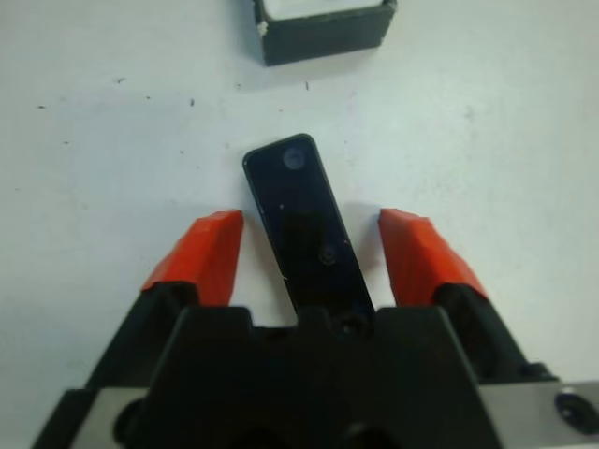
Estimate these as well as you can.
The 3D distance between the spot at pixel (68,90) and the spot at pixel (253,20) comes to 83 mm.
The 3D distance between the spot at pixel (353,18) and the spot at pixel (158,165) comes to 93 mm.
The 3D distance between the spot at pixel (15,140) and the spot at pixel (317,156) comes to 130 mm.
